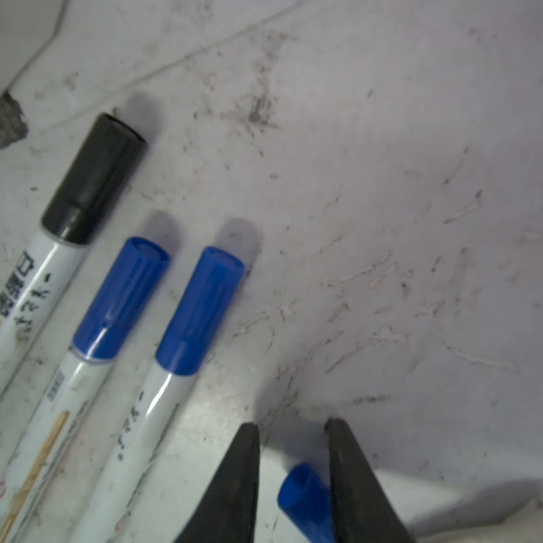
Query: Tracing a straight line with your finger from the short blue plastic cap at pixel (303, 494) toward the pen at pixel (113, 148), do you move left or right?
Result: left
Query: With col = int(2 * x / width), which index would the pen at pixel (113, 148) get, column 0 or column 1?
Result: column 0
